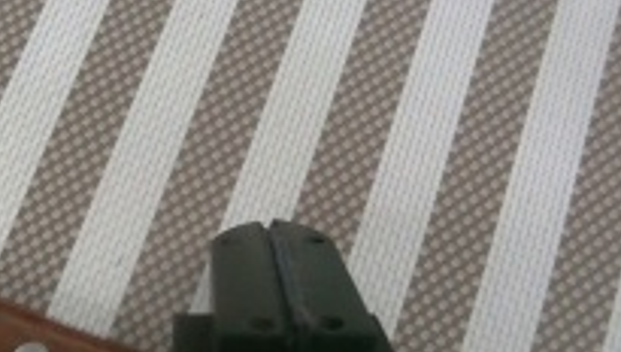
> At which pixel can you see the striped placemat, and how far away, in meters? (Use not visible if it's out of view.)
(x=537, y=150), 0.128 m
> What's the z-distance of the surface at (x=201, y=308) from the camera? Reply in plain English.
It's roughly 0.108 m from the lens.
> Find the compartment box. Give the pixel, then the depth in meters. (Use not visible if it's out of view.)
not visible
> Give me the range from the camera to the surface at (x=231, y=119). Reply in plain English.
Depth: 0.119 m.
